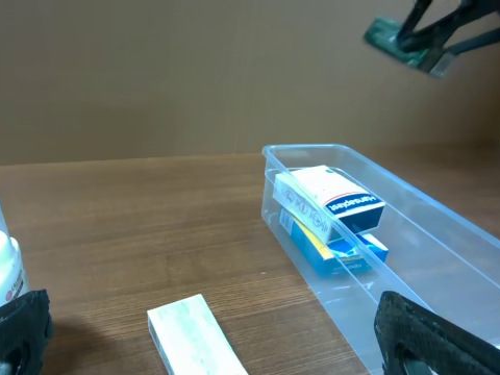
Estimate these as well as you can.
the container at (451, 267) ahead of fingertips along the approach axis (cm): 18.7
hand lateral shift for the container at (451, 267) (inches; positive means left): -9.0
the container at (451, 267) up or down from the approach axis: down
